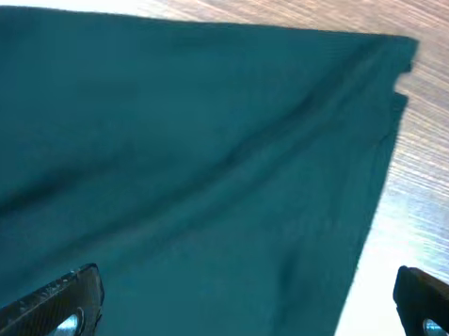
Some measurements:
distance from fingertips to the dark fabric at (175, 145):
153 mm
